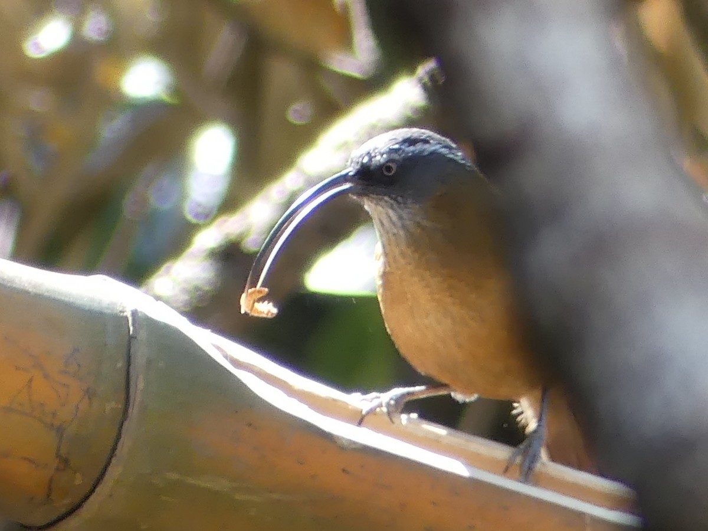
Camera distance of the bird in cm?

42.9

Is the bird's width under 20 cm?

Yep.

